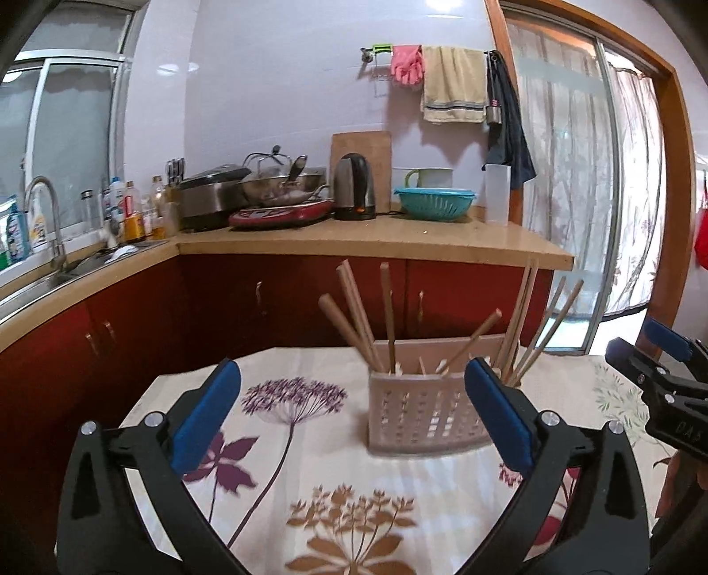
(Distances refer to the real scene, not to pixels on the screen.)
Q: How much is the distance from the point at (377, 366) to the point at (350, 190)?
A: 72.0 cm
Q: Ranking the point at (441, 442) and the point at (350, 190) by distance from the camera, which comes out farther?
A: the point at (350, 190)
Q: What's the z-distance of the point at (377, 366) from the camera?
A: 25.1 cm
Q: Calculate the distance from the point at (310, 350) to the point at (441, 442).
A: 34.9 cm
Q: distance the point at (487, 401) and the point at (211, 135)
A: 161.8 cm
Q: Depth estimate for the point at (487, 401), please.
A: 8.8 cm
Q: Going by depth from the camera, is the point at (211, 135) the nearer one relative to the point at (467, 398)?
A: no
